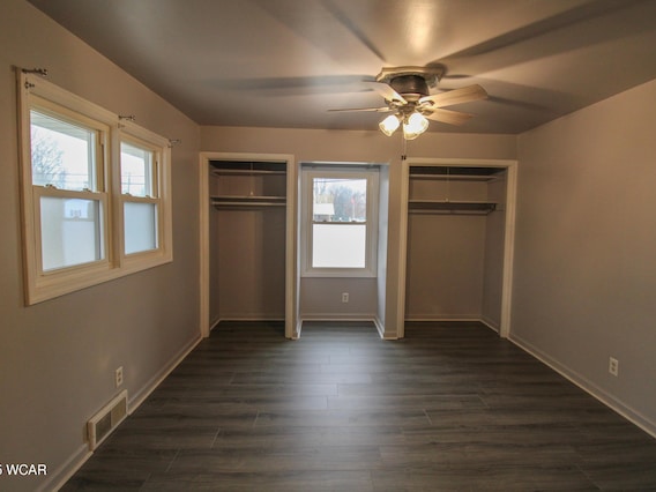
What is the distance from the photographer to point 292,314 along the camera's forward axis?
3907 mm

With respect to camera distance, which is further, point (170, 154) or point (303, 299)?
point (303, 299)

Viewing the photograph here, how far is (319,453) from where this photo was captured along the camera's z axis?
6.62 feet

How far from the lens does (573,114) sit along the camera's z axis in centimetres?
295

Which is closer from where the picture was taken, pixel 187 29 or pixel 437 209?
pixel 187 29

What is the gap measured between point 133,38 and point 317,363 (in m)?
2.87

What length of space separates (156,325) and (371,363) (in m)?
1.99

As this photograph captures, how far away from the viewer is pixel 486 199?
4.53 metres

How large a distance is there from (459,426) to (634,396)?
1302 millimetres

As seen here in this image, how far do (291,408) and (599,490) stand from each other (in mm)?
1867

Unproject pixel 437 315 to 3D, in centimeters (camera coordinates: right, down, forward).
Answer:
(154, 98, 467)

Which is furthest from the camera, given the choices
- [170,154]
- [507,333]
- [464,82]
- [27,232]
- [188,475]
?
[507,333]

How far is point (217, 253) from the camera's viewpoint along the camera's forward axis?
4.43 metres

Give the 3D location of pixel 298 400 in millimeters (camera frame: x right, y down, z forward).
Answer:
(-228, 1202, 2599)

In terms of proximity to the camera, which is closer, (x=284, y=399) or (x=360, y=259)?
(x=284, y=399)

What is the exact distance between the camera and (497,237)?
4.24 m

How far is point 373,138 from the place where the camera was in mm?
3805

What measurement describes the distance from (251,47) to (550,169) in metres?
2.99

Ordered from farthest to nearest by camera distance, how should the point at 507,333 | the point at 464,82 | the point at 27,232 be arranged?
1. the point at 507,333
2. the point at 464,82
3. the point at 27,232

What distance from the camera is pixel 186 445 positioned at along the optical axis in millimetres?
2075

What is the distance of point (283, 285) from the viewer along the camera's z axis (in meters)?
4.54

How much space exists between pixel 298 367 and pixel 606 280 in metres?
2.68

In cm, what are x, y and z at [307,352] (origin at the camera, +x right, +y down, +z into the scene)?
(-21, 113, 351)
